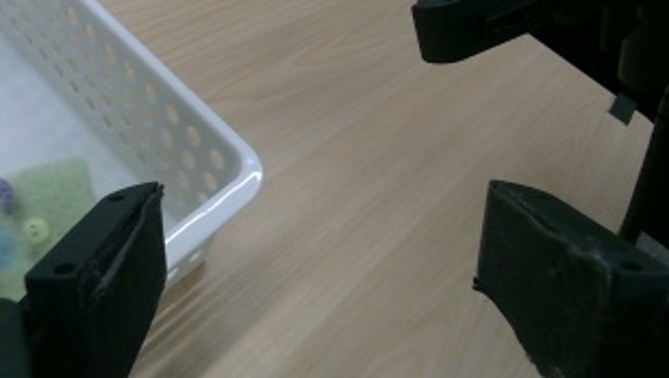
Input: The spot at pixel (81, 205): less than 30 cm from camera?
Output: Yes
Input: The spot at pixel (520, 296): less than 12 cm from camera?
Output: Yes
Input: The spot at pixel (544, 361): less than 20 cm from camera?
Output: Yes
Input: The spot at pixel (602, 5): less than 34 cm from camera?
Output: Yes
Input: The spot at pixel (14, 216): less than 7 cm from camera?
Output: No
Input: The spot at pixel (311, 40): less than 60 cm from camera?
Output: Yes
